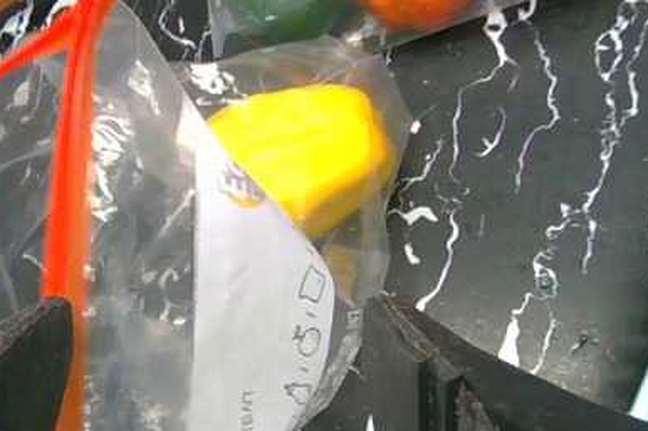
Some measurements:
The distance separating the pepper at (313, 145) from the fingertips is fifteen centimetres.
